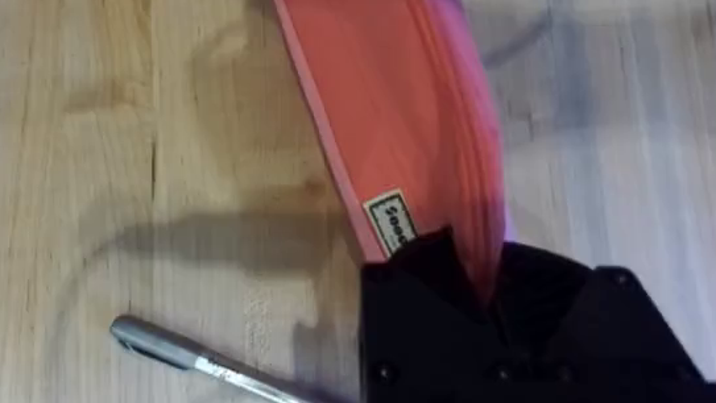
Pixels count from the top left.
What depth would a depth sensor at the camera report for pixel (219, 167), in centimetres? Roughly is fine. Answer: 26 centimetres.
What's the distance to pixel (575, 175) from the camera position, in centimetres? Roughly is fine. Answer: 28 centimetres.
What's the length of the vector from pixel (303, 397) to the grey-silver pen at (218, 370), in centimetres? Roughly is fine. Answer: 4 centimetres.
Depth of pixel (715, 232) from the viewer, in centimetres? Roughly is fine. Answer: 28 centimetres.
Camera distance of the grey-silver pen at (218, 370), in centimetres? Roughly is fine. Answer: 23 centimetres.
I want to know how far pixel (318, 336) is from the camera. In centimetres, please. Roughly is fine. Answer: 25 centimetres.
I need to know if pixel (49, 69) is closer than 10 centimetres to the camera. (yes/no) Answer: No.
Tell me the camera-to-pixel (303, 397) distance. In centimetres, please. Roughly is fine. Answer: 24 centimetres.
